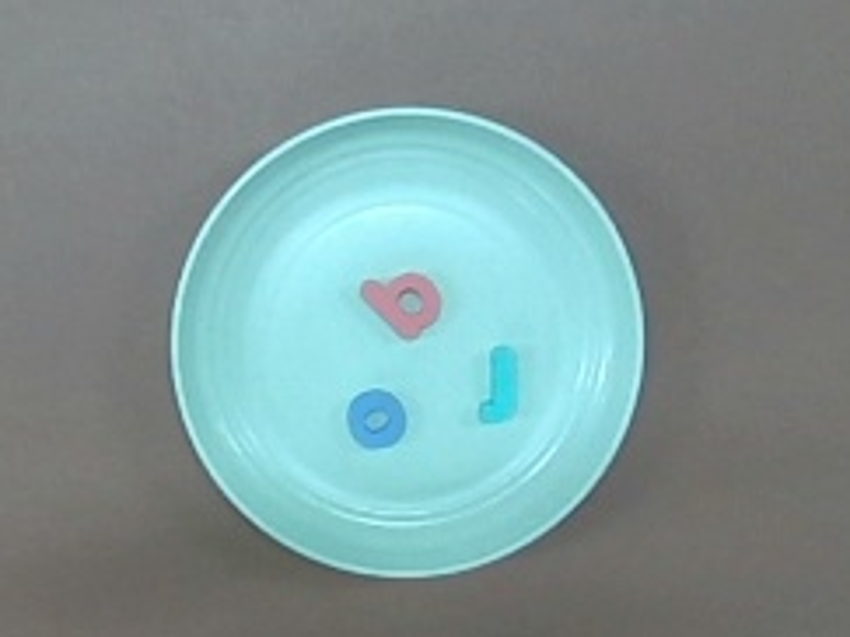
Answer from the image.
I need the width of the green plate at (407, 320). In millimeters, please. 197 mm
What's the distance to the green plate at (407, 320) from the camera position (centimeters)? 58.5 cm
